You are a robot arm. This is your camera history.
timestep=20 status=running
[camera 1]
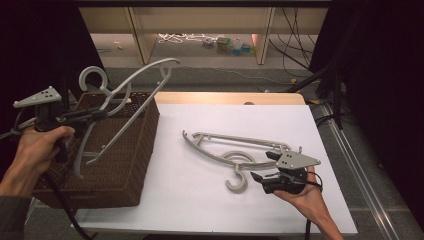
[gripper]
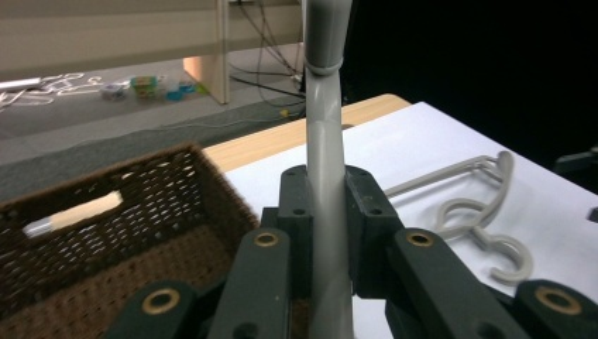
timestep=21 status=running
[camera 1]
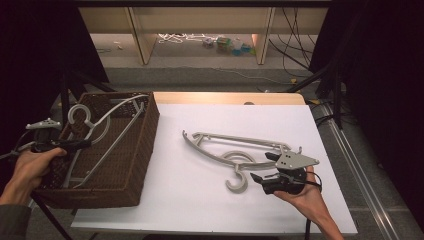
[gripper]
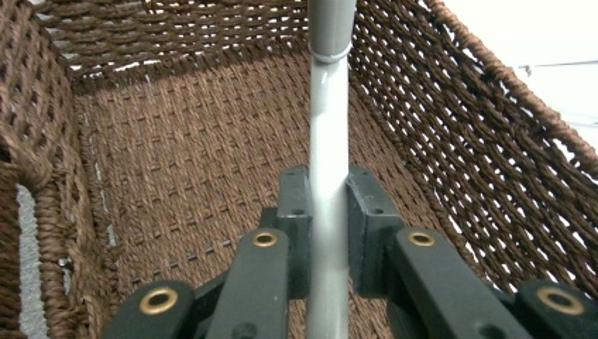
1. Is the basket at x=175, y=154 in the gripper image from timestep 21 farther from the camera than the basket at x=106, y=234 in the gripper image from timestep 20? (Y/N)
N
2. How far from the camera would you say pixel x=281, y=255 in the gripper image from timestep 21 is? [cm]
~6.6 cm
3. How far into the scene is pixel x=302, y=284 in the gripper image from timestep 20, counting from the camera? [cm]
~8.1 cm
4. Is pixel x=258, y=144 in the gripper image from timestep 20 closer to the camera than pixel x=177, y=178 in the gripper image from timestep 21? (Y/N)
N
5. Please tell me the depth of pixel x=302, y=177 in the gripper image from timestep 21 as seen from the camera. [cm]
~10.4 cm
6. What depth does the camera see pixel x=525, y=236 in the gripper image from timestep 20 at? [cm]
~47.0 cm
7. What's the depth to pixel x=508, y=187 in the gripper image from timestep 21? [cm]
~19.4 cm
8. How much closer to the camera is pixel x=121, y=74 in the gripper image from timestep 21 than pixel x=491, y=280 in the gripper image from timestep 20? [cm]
13.4 cm
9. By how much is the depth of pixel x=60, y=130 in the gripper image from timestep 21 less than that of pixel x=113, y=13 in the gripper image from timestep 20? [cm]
114.0 cm
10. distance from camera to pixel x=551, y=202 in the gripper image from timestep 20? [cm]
~53.6 cm
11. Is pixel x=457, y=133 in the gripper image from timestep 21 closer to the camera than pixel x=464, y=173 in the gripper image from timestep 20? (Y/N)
Y
